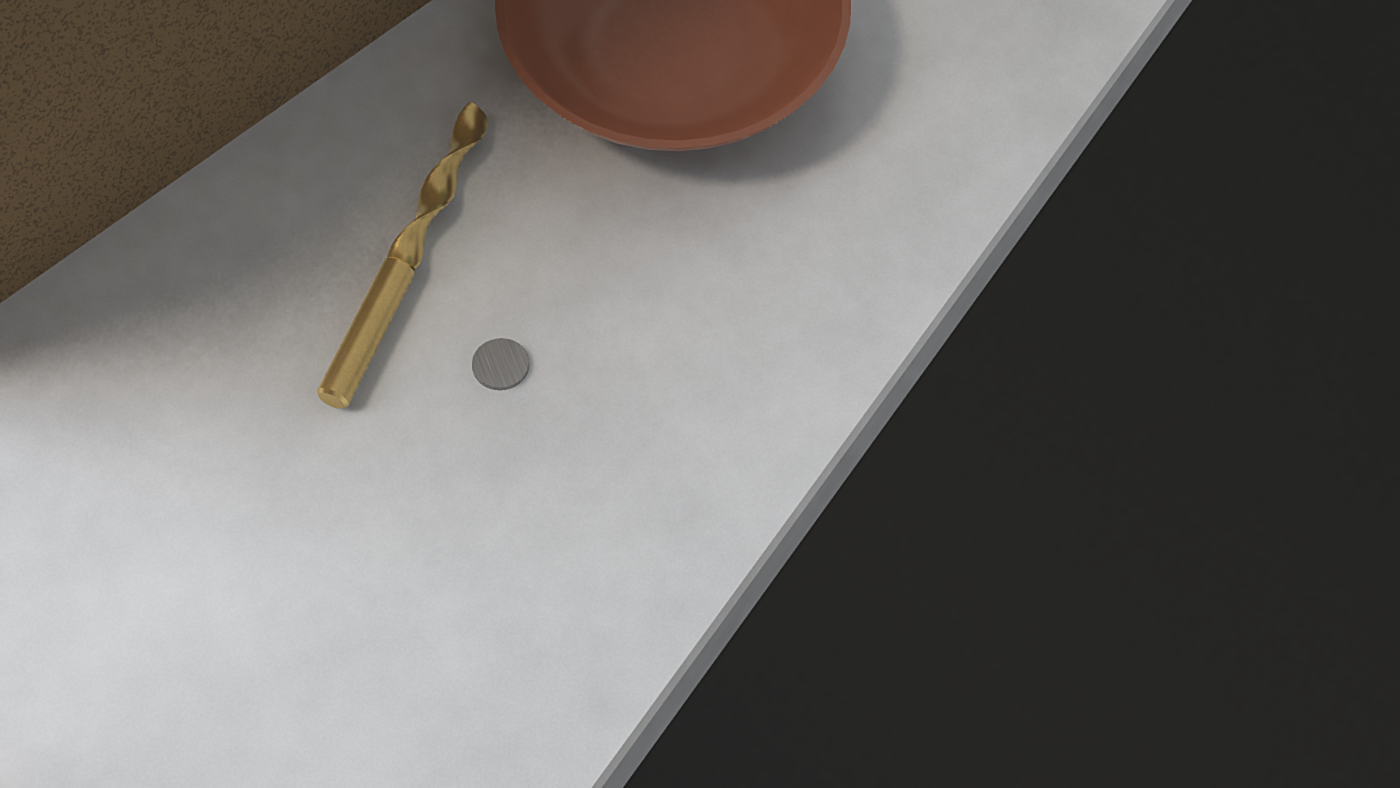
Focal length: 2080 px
Is the point at column 1139, row 767 nearer the camera than the coin at column 500, row 364, or is it the reverse? The coin at column 500, row 364.
Does the point at column 120, row 657 appear closer to the camera than the point at column 1153, row 116 in this picture? Yes.
Depth estimate for the point at column 1211, row 544, please. In centimeters, please. Approximately 161cm.
is the point at column 1079, row 227 more distant from the lens than the point at column 393, row 3 Yes.
Length of the straight line joining the coin at column 500, row 364 and the point at column 1153, row 116, in centimeters? Approximately 125cm.
Tell me if the point at column 151, row 100 is beyond 30cm from the camera. Yes.
The point at column 151, row 100 to the point at column 1139, row 767, how far, in centimeters? Approximately 106cm.
How far apart, point to point, are the point at column 393, row 3 and the point at column 120, row 657, in centimeters? Approximately 25cm.
